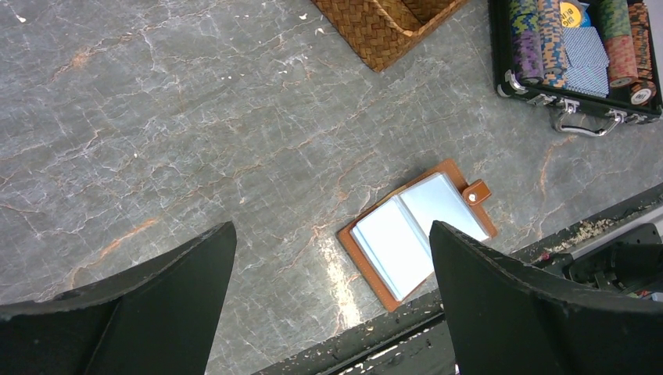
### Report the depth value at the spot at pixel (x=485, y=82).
46.5 cm

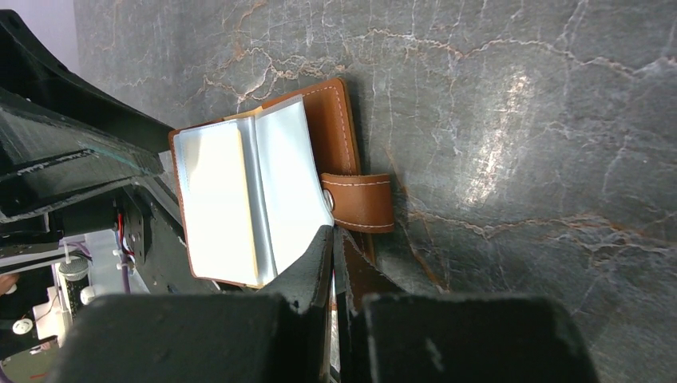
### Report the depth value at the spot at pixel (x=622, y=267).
8.7 cm

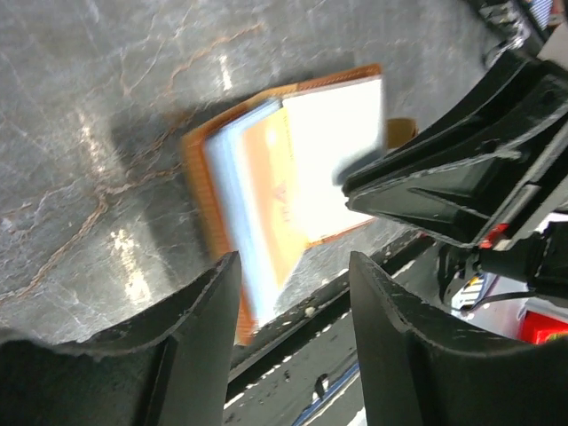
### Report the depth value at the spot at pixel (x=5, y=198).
14.0 cm

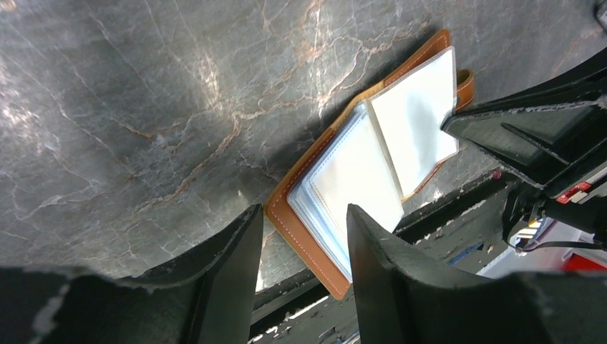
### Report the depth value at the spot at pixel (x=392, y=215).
21.3 cm

